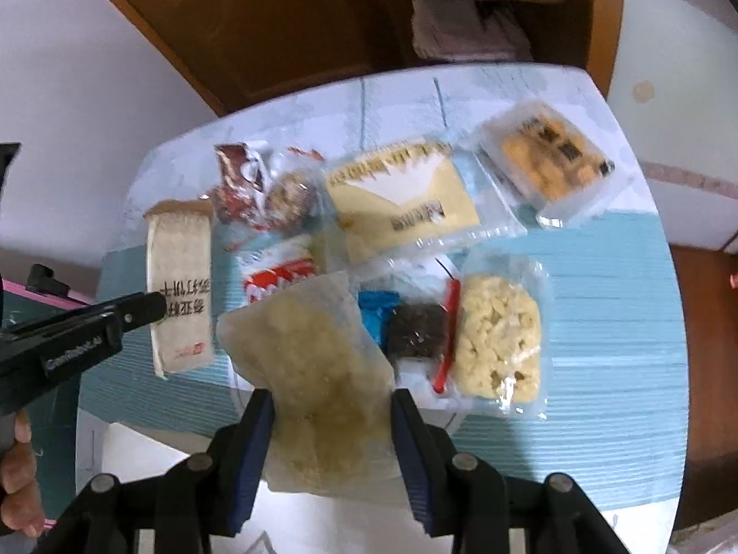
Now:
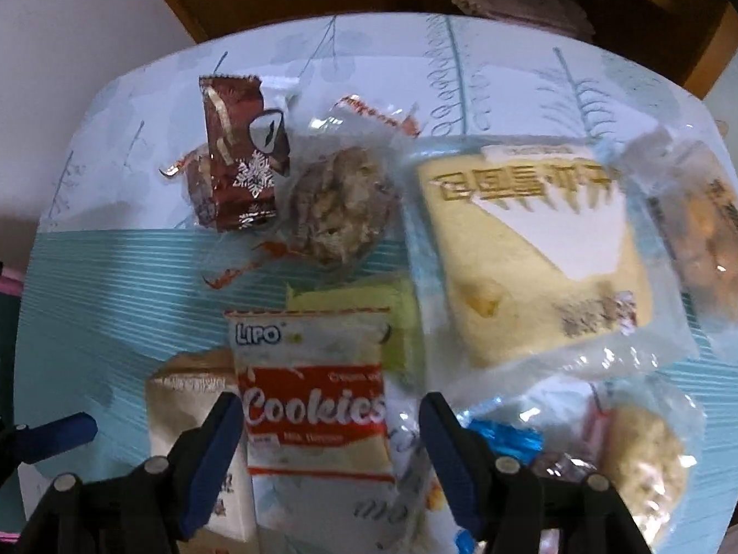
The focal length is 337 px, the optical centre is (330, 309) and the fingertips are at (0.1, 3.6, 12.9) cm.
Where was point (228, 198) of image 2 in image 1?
[234, 206]
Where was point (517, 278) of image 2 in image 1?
[365, 209]
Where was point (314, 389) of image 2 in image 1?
[279, 277]
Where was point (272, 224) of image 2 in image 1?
[256, 216]
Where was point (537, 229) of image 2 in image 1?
[378, 186]
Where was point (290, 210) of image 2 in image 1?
[264, 208]
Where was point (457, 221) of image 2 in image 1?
[337, 193]
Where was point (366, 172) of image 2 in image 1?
[295, 181]
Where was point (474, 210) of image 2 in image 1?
[345, 186]
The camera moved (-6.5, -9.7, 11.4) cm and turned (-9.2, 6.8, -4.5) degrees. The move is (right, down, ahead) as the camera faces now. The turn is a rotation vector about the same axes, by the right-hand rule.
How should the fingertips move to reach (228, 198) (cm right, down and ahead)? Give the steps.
Match in image 1: (234, 206)
Lens distortion: too large to triangulate
Estimated depth ≈ 14.4 cm
Right of the camera ≈ -4.7 cm
Down from the camera ≈ -5.1 cm
From the fingertips = (right, down, depth) − fingertips = (-4.7, -5.1, 14.4) − (0.1, 3.6, 12.9) = (-4.8, -8.7, 1.5) cm
Between the fingers? no
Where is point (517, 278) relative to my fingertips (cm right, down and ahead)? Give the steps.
Match in image 1: (365, 209)
Lens distortion: too large to triangulate
Estimated depth ≈ 11.4 cm
Right of the camera ≈ 7.2 cm
Down from the camera ≈ -1.2 cm
From the fingertips = (right, down, depth) − fingertips = (7.2, -1.2, 11.4) − (0.1, 3.6, 12.9) = (7.1, -4.8, -1.5) cm
Between the fingers? no
